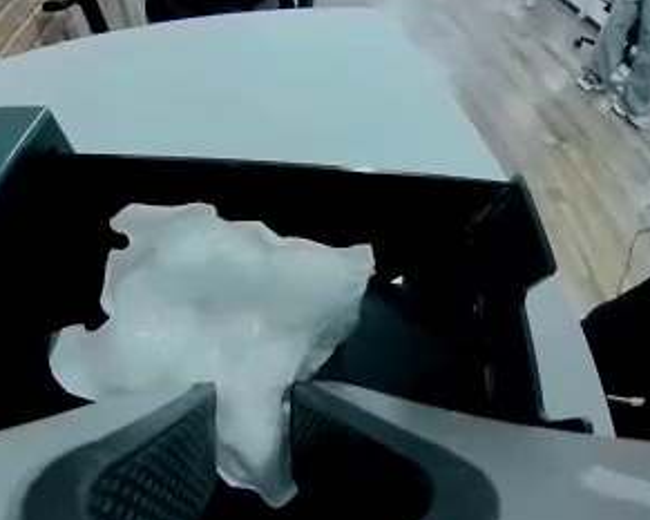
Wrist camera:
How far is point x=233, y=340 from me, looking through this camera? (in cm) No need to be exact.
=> 10 centimeters.
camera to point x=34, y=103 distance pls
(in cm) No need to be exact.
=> 18 centimeters.
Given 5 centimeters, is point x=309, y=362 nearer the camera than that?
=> Nope.
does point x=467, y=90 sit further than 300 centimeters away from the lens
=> Nope.
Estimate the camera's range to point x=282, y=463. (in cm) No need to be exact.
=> 10 centimeters.
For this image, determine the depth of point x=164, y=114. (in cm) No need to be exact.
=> 19 centimeters.
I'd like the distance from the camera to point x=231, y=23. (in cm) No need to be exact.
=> 25 centimeters.
